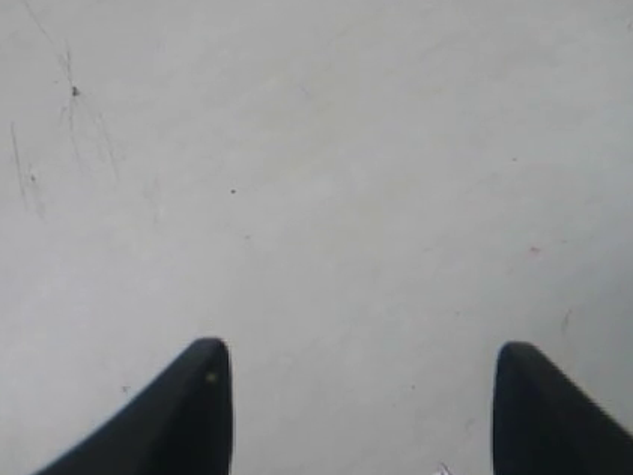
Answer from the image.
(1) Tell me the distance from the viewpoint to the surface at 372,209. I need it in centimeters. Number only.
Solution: 26.2
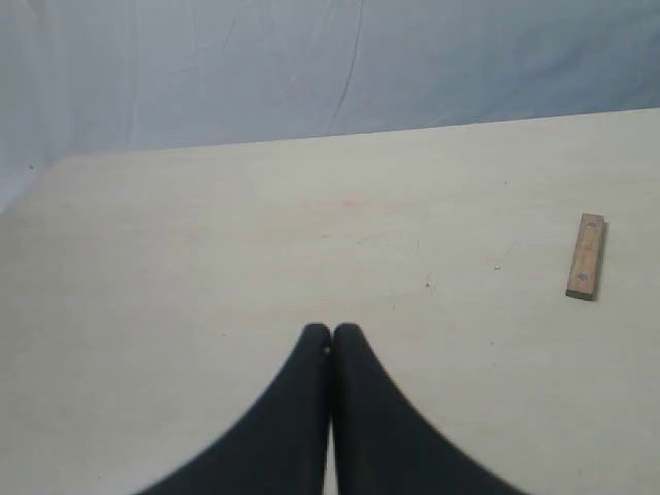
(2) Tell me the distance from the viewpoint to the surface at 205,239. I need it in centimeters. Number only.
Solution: 49.2
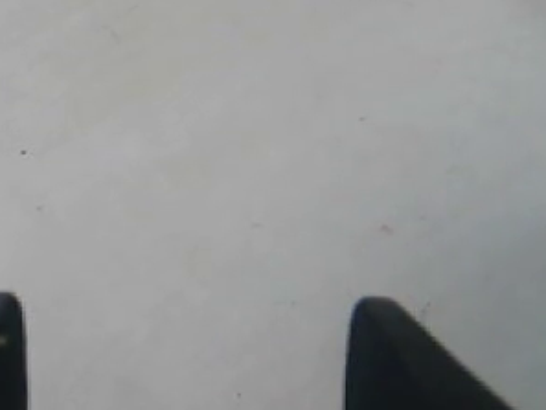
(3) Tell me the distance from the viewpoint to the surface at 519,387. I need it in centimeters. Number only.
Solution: 26.1
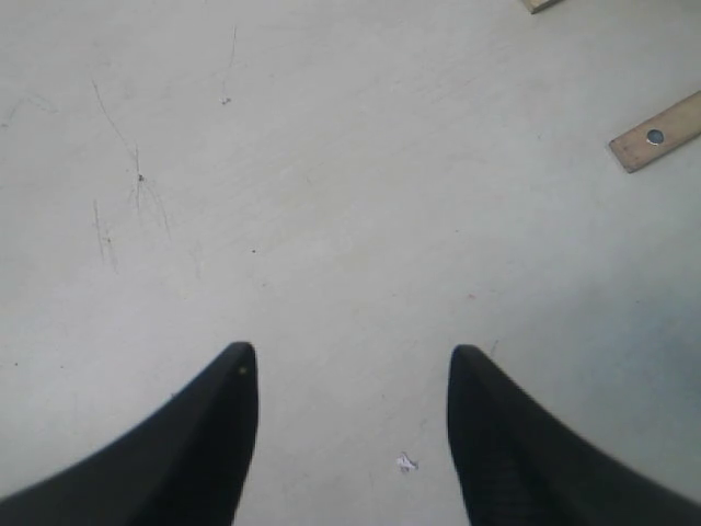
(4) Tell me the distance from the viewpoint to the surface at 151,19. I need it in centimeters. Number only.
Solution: 29.8
